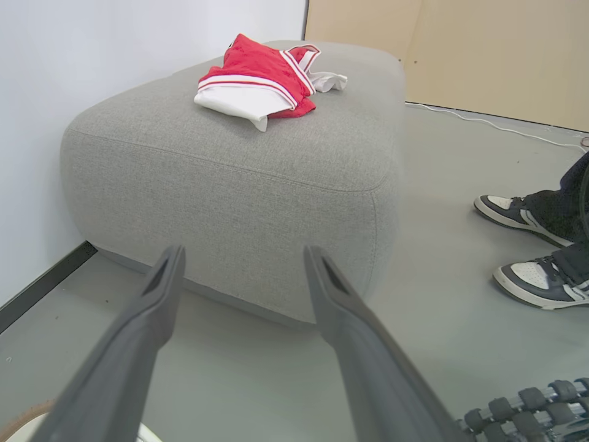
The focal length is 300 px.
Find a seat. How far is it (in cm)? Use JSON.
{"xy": [238, 178], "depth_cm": 37.9}
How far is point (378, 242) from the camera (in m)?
0.374
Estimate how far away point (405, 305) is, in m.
0.635
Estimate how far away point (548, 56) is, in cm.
153.9
